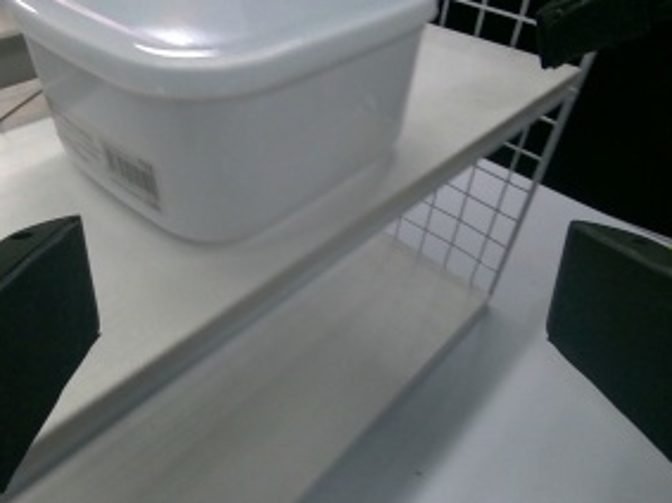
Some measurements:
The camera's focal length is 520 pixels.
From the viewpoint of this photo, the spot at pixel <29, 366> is 7 cm away.
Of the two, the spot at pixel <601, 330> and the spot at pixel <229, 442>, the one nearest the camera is the spot at pixel <601, 330>.
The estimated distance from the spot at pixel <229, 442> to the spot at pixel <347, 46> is 25 cm.
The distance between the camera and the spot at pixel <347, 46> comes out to 15 cm.
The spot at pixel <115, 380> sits 13 cm from the camera.
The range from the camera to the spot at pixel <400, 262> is 44 cm.
